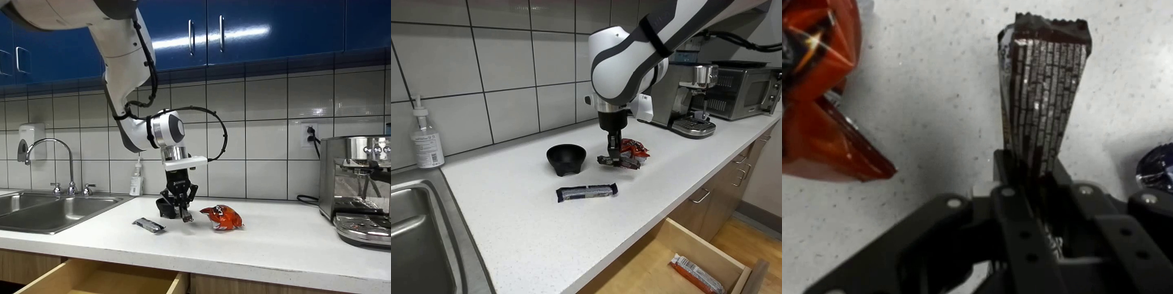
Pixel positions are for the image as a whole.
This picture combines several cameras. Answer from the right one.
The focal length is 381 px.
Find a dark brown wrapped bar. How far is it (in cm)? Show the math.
Location: (1049, 89)
Opposite edges: (1027, 170), (1048, 19)
Apparent span = sqrt((1048 - 1027)^2 + (170 - 19)^2) = 152 px
Actual span ≈ 5.6 cm
Depth = focal length * actual span / apparent span = 381 * 5.6 / 152 = 14.0 cm
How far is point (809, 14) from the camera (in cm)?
15.4
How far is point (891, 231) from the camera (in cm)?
10.6
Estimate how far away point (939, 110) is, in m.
0.215
